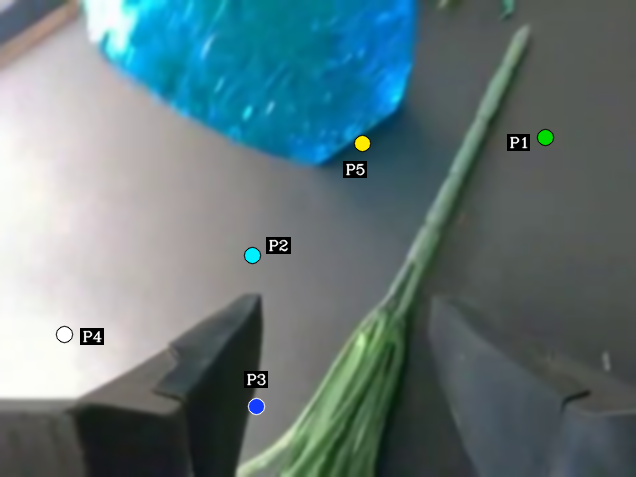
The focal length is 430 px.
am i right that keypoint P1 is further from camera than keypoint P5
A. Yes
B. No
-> B
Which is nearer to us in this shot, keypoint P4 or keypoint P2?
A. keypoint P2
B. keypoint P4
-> A
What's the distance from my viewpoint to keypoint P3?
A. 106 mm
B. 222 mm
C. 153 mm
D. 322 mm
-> C
